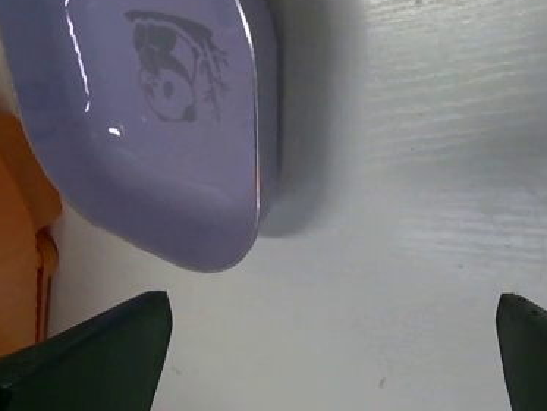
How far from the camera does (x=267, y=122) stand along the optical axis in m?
0.212

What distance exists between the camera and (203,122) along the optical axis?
0.879ft

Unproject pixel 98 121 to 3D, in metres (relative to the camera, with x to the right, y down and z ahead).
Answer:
(-0.088, -0.043, 0.309)

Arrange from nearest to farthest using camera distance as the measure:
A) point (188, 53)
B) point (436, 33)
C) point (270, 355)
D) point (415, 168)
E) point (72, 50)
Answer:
point (436, 33) < point (415, 168) < point (188, 53) < point (72, 50) < point (270, 355)

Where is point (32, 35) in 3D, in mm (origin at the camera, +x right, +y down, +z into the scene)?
(-107, -76, 278)

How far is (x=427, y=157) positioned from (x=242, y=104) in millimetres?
85

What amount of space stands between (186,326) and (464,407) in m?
0.174

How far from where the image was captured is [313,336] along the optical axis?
0.284 metres

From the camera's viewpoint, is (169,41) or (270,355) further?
(270,355)

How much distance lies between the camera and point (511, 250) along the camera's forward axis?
197 mm

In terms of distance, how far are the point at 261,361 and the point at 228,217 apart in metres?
0.093

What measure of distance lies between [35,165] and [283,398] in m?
0.198

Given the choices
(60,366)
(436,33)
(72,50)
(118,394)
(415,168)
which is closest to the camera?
(60,366)

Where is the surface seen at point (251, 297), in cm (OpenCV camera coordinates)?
(-1.1, 4.8, 30.1)

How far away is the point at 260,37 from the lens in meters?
0.196

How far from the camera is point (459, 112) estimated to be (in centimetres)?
18.9

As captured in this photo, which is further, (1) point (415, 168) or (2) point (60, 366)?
(1) point (415, 168)

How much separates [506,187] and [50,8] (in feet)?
0.704

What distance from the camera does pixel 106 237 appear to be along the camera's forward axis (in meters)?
0.361

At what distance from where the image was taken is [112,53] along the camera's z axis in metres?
0.286

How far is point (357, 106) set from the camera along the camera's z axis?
213 millimetres

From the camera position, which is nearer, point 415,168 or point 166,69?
point 415,168

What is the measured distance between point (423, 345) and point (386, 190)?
0.240 feet
